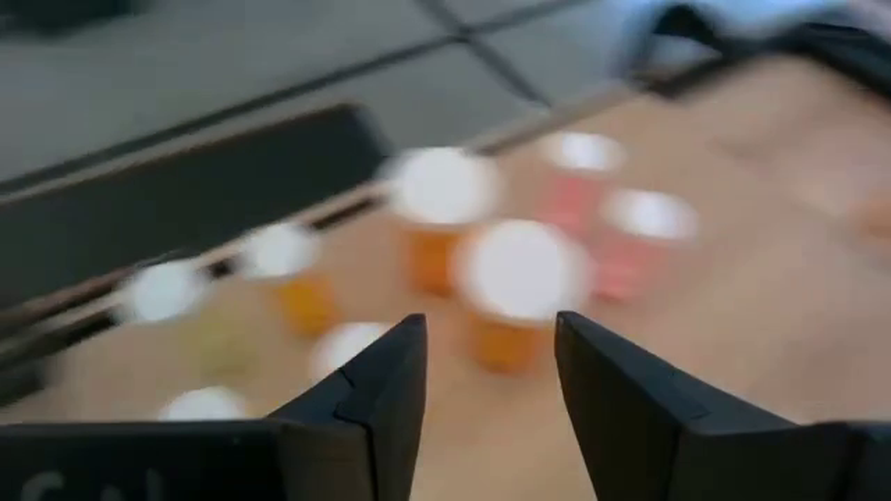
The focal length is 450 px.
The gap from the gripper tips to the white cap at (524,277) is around 60 millimeters.
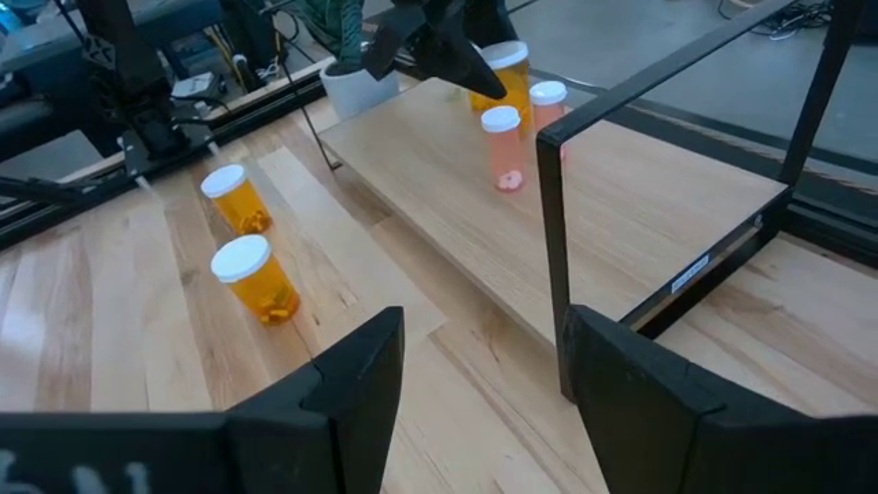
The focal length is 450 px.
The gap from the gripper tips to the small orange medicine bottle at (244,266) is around 270 millimeters.
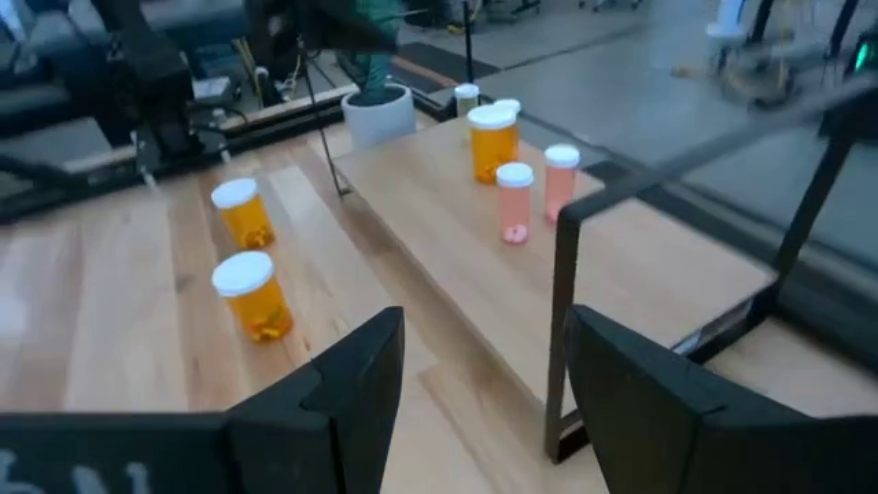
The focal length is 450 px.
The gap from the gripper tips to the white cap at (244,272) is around 285 millimeters.
